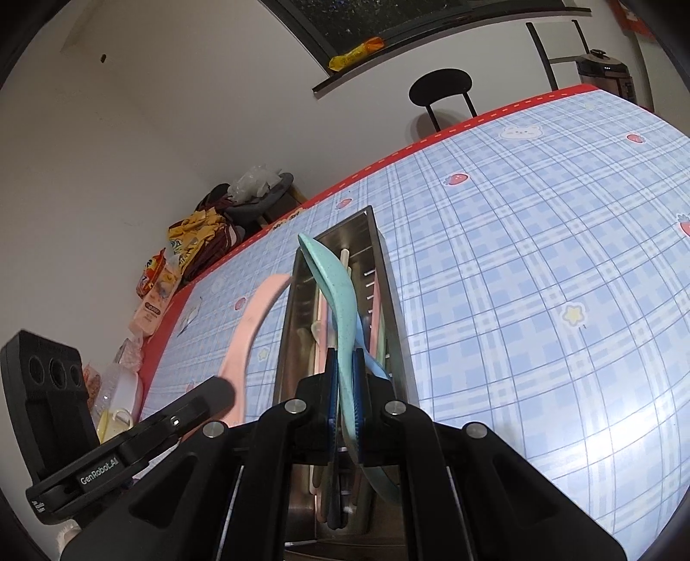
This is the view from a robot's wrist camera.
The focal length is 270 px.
Does the point at (293, 426) lie farther from the camera than the point at (302, 341)? Yes or no? No
Given the point at (381, 92) and the point at (442, 202), return the one closer to the camera. Use a full sentence. Depth-wise, of the point at (381, 92) and the point at (442, 202), the nearer is the point at (442, 202).
Range to the point at (530, 225)? Use a full sentence. Relative to the camera, the point at (530, 225) sits at a depth of 6.9 inches.
